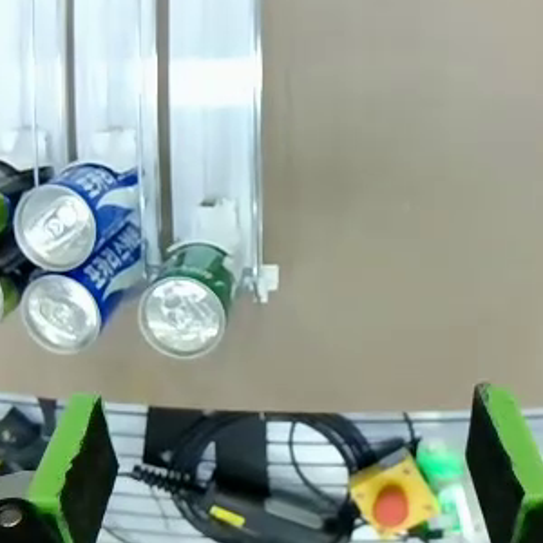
A grasp on the green can at pixel (185, 306) requires a jaw opening of about 4.8 cm.
